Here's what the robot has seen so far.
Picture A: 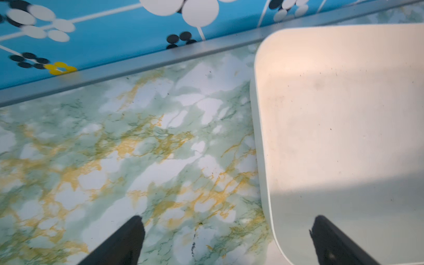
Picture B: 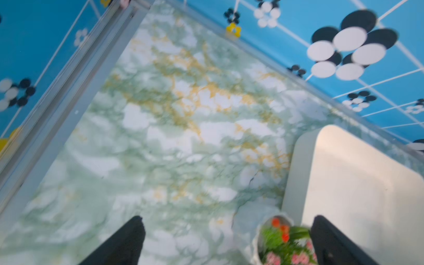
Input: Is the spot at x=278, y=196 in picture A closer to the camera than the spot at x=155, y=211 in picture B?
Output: Yes.
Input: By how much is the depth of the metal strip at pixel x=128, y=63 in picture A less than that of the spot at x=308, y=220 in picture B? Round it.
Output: 4 inches.
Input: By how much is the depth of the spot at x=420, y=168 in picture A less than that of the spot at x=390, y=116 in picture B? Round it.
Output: 8 inches.
